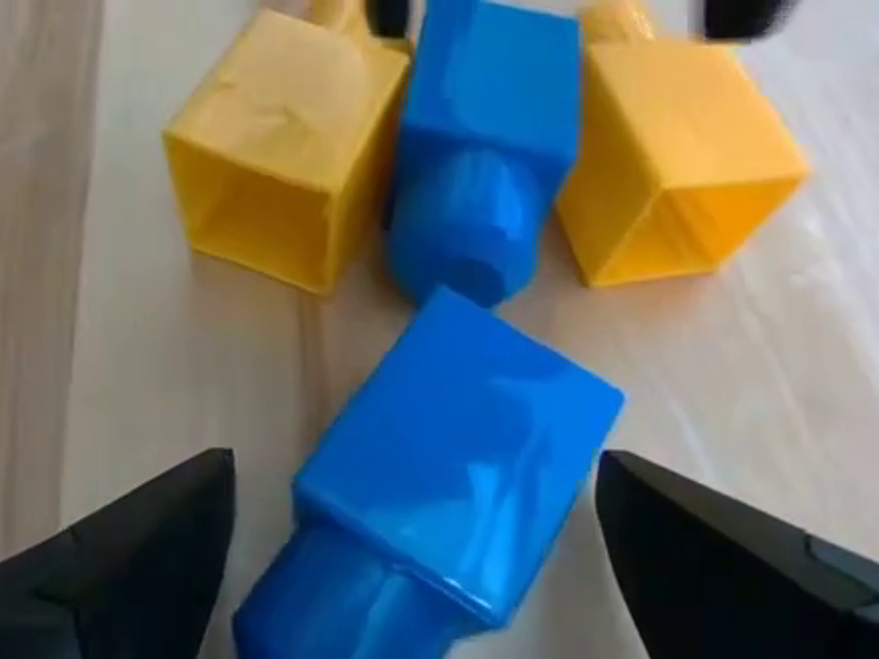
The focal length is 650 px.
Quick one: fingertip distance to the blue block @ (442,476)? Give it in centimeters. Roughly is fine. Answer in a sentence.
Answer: Measured from the fingertips, the blue block @ (442,476) is 3 centimetres away.
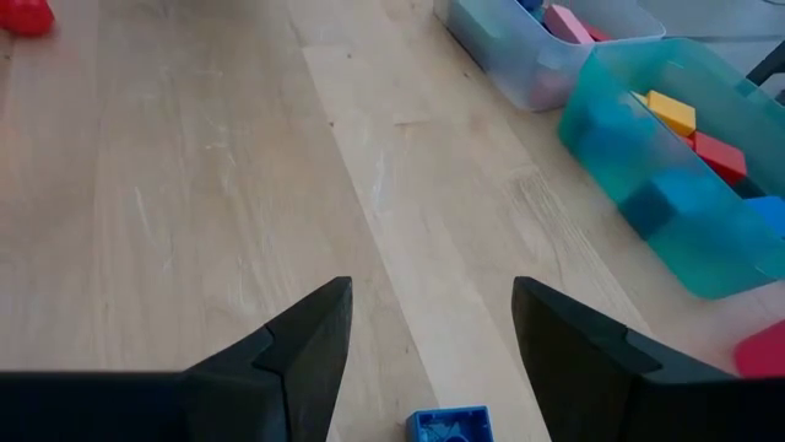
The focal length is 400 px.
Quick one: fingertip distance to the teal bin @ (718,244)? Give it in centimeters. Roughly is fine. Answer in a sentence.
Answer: Measured from the fingertips, the teal bin @ (718,244) is 21 centimetres away.
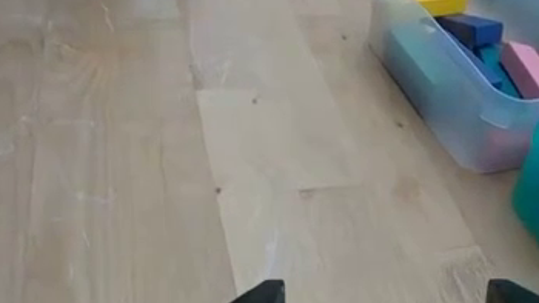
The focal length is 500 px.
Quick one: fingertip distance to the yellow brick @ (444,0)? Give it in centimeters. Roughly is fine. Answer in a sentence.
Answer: Measured from the fingertips, the yellow brick @ (444,0) is 35 centimetres away.
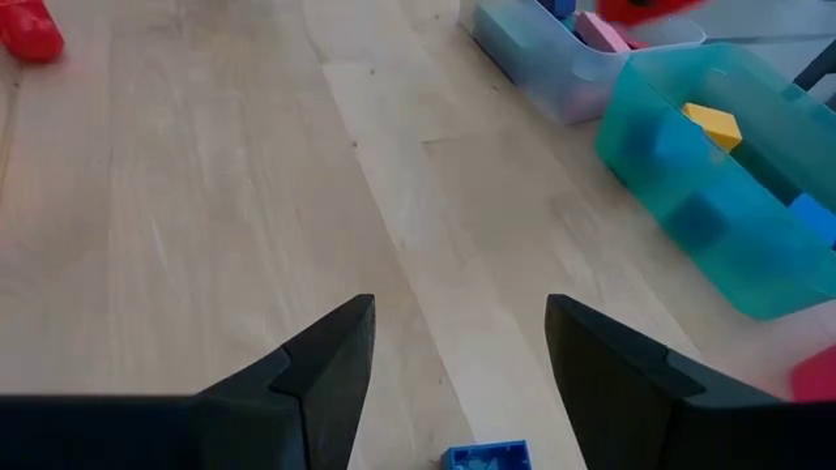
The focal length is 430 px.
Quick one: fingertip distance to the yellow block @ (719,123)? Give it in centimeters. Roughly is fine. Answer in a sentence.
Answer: Measured from the fingertips, the yellow block @ (719,123) is 31 centimetres away.
